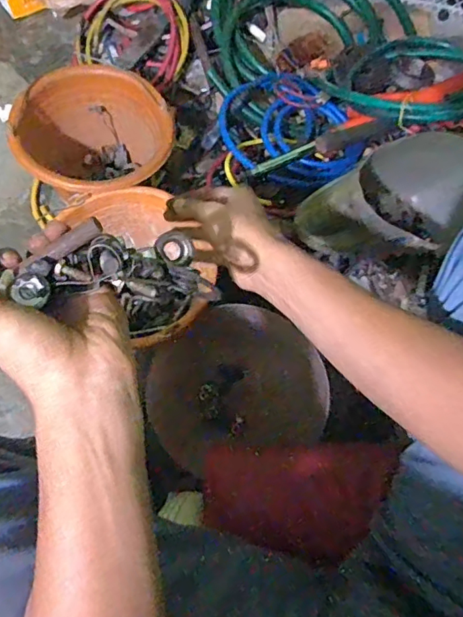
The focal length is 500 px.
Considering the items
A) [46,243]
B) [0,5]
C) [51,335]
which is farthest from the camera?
[0,5]

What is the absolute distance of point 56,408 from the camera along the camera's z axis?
0.27 m

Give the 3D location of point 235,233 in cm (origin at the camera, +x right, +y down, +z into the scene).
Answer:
(0.3, -6.5, 43.5)

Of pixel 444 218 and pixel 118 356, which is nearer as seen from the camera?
pixel 118 356

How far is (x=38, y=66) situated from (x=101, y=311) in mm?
919

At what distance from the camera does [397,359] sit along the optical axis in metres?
0.39

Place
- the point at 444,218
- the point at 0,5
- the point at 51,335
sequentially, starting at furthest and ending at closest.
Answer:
1. the point at 0,5
2. the point at 444,218
3. the point at 51,335

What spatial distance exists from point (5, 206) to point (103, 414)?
2.450 ft

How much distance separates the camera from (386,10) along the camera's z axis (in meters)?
1.00

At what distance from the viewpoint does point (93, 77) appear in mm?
795

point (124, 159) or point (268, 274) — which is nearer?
point (268, 274)

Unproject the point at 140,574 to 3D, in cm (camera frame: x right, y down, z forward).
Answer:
(-5.1, 14.8, 28.6)

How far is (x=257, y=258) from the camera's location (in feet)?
1.42

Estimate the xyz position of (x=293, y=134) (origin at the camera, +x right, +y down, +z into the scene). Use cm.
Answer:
(11.1, -31.1, 88.9)

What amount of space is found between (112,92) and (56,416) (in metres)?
0.70

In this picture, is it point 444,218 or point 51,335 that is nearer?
point 51,335

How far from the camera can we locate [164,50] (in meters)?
0.94

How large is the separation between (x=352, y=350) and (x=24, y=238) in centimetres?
68.9

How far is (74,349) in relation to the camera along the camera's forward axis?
0.920 ft

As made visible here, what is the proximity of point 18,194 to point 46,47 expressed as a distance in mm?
357

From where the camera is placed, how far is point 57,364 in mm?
274

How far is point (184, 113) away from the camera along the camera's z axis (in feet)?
3.18

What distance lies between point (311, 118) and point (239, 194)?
46.2cm
